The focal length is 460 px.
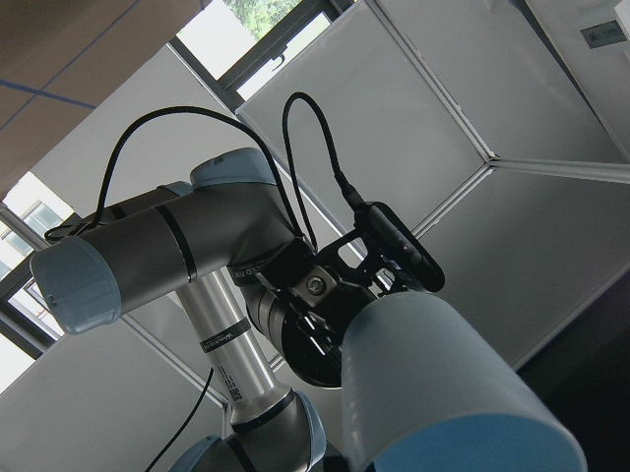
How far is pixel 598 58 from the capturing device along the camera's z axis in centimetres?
255.9

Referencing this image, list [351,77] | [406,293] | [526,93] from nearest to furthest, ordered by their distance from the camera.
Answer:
[406,293]
[351,77]
[526,93]

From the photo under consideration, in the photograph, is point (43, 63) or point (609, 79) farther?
point (609, 79)

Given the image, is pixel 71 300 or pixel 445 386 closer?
pixel 445 386

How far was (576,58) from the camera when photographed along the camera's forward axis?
8.976 ft

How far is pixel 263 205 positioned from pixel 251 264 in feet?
0.186

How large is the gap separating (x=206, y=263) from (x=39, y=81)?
65.1 centimetres

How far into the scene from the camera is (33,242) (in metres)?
1.257

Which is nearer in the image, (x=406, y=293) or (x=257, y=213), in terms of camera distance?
(x=406, y=293)

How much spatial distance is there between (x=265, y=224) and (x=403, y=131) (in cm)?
239.7

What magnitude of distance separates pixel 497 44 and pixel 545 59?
346mm

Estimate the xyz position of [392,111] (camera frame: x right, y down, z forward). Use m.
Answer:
(0.442, -0.733, 2.640)

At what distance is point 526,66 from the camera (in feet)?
9.132

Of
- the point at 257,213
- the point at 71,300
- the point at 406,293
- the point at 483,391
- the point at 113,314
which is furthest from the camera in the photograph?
the point at 257,213

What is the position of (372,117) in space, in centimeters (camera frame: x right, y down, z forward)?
(32.7, -69.5, 262.3)

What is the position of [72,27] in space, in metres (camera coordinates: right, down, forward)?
(-0.400, -0.349, 0.750)

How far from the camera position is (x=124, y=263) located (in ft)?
1.198

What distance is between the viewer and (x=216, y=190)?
0.427 m

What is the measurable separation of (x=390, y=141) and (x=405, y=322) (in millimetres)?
2599

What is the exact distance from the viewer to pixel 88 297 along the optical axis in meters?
0.351

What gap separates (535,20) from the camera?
2.734 metres

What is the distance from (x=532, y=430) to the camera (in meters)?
0.145

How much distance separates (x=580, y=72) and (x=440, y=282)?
10.045 feet
